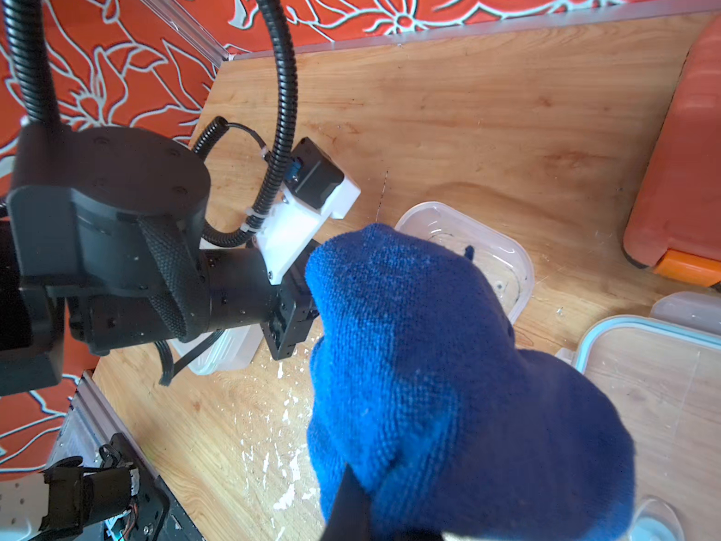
Q: What's the camera depth reading for point 508,111?
A: around 13.7 in
Q: From where the camera stands, is point 34,86 or point 402,142 closer?
A: point 34,86
Q: point 447,111 further than 6 in from cam
Reply YES or NO.
A: YES
Q: Point 690,128 is how far from the camera?
A: around 8.4 in
Q: What is the depth value of point 288,325?
A: around 8.9 in
Q: Next, the distance between point 34,86 and point 508,111.
A: around 15.2 in
Q: Guess how far point 641,231 is from the lens.
A: around 8.6 in
Q: How far apart, point to point, are point 402,142 and point 690,128?
A: around 11.2 in
